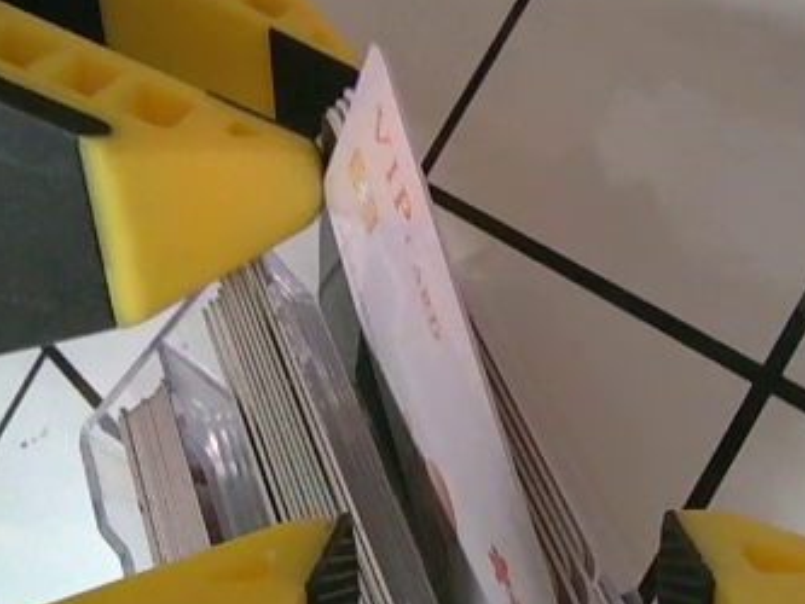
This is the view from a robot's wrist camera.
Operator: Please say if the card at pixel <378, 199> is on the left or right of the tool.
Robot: Left.
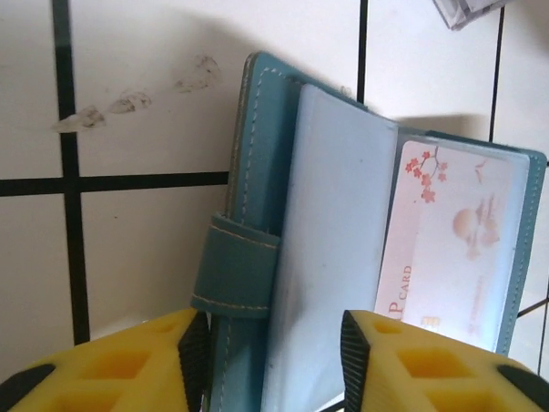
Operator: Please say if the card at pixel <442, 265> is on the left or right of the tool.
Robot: Right.
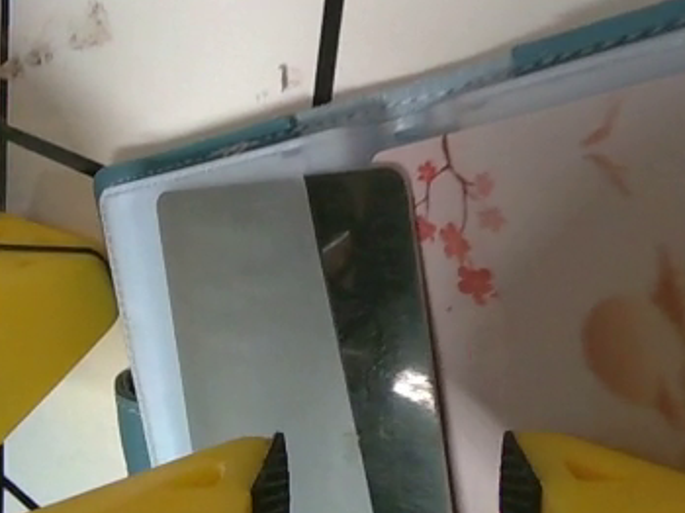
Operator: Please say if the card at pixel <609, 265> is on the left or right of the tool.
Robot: Right.
